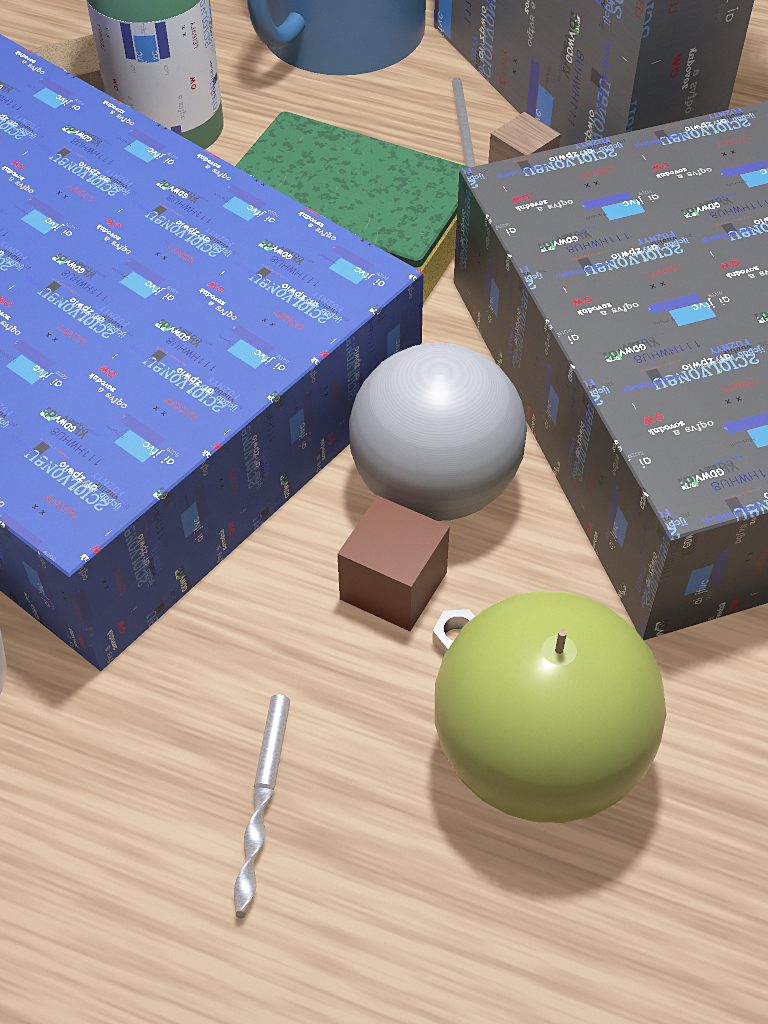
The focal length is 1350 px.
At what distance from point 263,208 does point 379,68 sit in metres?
0.195

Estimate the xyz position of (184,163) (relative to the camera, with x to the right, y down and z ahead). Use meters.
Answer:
(-0.082, -0.144, 0.559)

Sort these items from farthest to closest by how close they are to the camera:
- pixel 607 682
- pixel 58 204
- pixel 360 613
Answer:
pixel 58 204, pixel 360 613, pixel 607 682

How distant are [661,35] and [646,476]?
219mm

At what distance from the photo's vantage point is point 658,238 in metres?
0.528

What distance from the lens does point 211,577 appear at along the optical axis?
1.674 feet

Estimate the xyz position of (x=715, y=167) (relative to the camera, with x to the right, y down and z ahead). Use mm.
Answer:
(135, -141, 553)

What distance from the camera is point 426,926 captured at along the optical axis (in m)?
0.430

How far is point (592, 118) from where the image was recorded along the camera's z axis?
619 millimetres

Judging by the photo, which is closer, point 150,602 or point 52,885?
point 52,885

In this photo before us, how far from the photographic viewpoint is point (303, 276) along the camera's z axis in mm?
519

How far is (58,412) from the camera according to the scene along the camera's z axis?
0.478m

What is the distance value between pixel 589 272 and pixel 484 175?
0.068 meters

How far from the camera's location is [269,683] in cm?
48.3

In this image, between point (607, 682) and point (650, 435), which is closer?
point (607, 682)

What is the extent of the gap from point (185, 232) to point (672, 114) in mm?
230

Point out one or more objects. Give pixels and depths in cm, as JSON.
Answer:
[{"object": "ball", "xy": [438, 430], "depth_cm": 47.6}, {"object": "cube", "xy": [393, 562], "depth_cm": 47.8}]

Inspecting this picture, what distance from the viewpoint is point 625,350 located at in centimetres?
49.2
